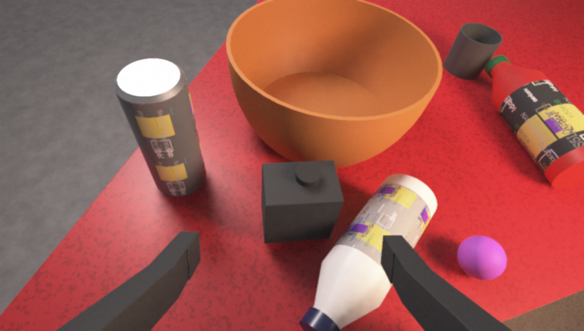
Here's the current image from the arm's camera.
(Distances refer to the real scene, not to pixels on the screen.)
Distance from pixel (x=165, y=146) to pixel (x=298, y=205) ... 12 cm
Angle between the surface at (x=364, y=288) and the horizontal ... 35 degrees
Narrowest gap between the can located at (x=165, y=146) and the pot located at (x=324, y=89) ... 5 cm
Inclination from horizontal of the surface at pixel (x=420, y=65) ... 85 degrees
